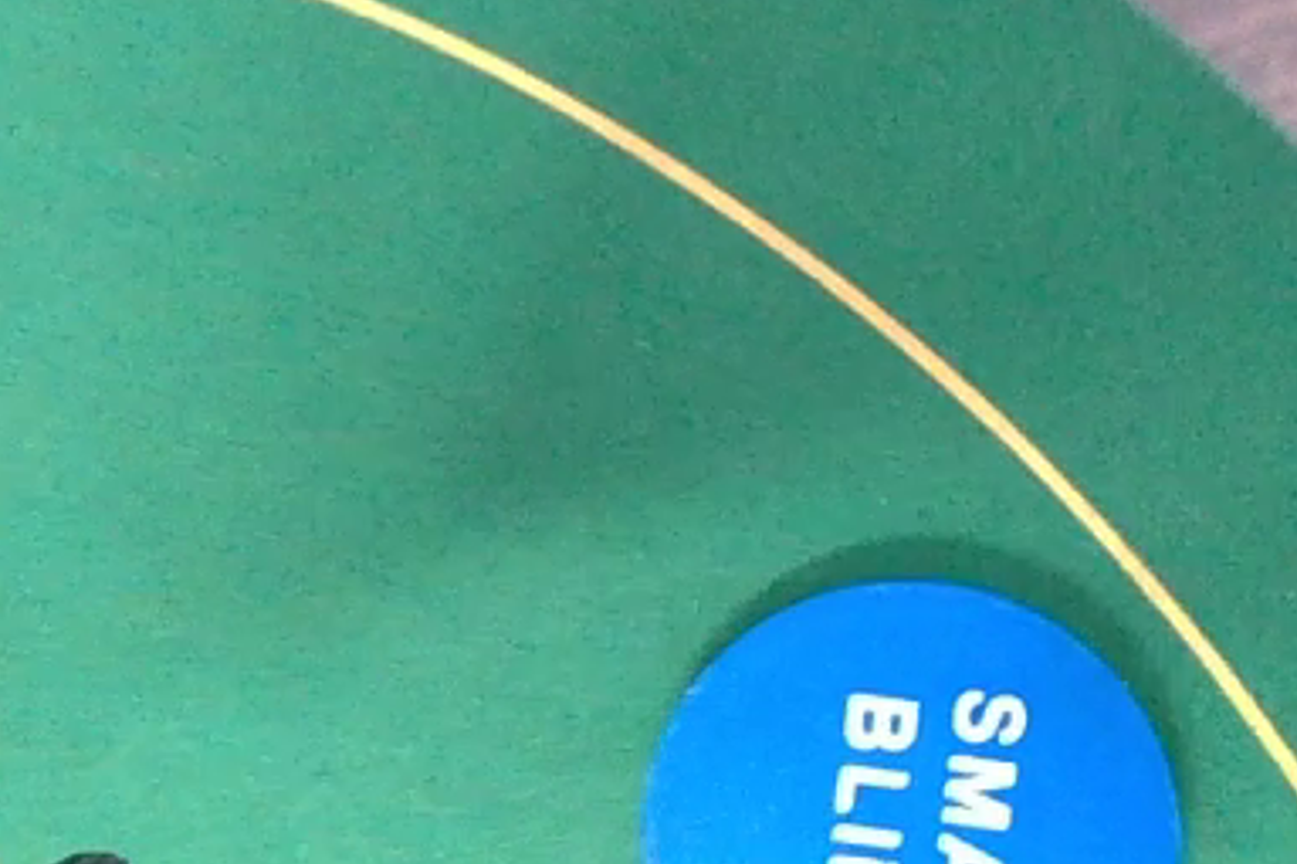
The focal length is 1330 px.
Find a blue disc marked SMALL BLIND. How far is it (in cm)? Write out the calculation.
Position in the image: (912, 828)
Endpoints: (645, 840), (1186, 840)
Size in the image = 1186 - 645 = 541 px
Physical size ≈ 4.9 cm
Depth = focal length × physical size / size in the image = 1330 × 4.9 / 541 = 12.0 cm
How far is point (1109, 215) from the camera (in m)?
0.119
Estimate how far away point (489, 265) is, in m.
0.126
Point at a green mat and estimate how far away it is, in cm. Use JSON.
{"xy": [191, 326], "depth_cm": 13.0}
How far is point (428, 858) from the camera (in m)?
0.131
